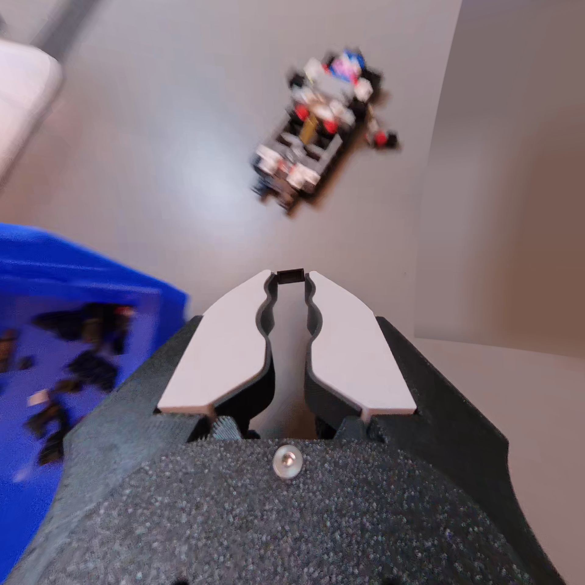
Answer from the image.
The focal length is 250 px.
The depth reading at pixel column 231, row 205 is 19.1 cm.
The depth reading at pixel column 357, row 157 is 18.8 cm.
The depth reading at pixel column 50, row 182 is 21.1 cm.
